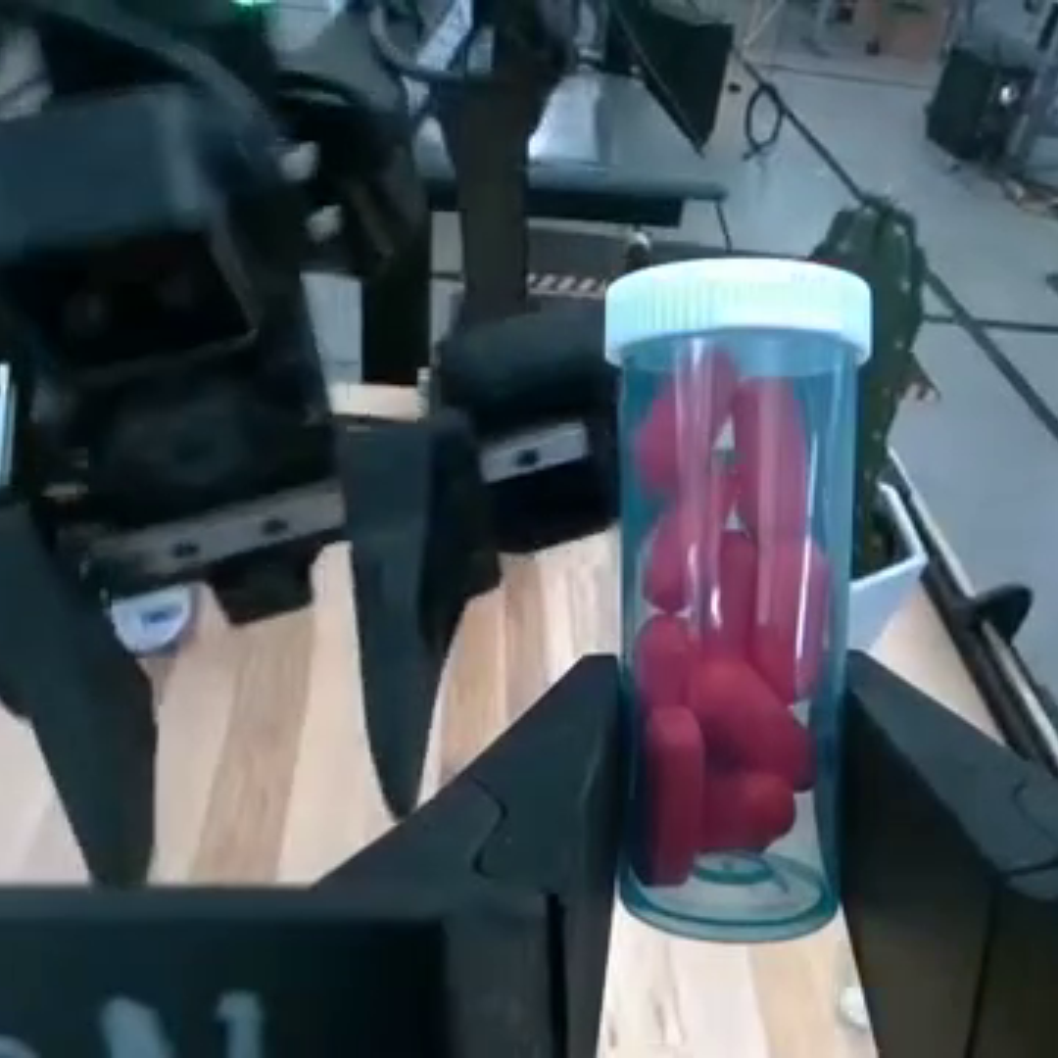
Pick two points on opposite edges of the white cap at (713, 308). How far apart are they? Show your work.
Actual size ≈ 2.7 cm
Edges: (606, 310), (870, 307)
Apparent size = √((870 − 606)² + (310 − 307)²) = 264 px
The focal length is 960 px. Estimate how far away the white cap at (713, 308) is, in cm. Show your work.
Distance = focal length × actual size / apparent size = 960 × 2.7 / 264 = 9.8 cm
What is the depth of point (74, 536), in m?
0.212
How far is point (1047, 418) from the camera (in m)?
3.152
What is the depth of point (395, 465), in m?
0.203
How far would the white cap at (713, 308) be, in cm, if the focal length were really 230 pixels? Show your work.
Distance = focal length × actual size / apparent size = 230 × 2.7 / 264 = 2.4 cm
